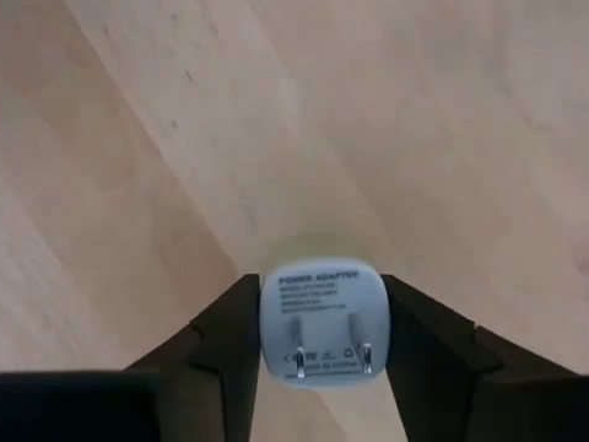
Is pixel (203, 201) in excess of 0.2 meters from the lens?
no
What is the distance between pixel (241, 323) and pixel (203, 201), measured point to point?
0.06 meters
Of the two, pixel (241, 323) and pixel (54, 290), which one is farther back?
pixel (54, 290)
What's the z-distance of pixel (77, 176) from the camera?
0.12 meters
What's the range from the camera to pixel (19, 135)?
0.12 meters
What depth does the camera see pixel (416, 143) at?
0.12 meters
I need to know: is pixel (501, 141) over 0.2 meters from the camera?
no
